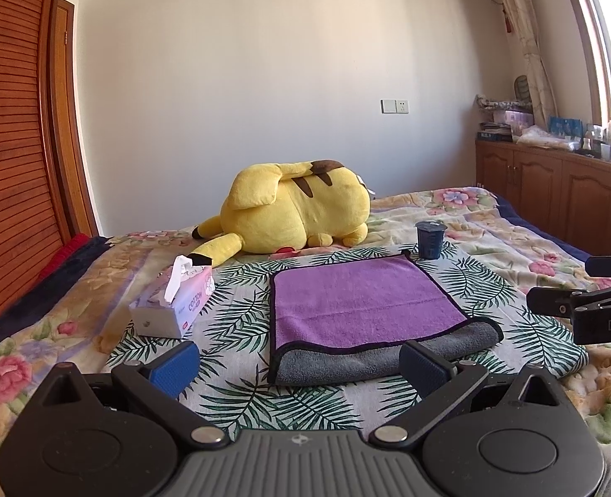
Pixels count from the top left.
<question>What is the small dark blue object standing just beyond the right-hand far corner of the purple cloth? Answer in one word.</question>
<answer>Cup</answer>
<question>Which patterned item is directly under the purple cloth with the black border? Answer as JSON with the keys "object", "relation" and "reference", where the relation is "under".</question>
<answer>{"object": "leaf-patterned cloth", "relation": "under", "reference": "purple cloth"}</answer>
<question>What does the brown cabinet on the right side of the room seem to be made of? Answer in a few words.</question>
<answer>Varnished brown wood</answer>
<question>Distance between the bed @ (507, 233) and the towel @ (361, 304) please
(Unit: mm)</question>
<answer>589 millimetres</answer>
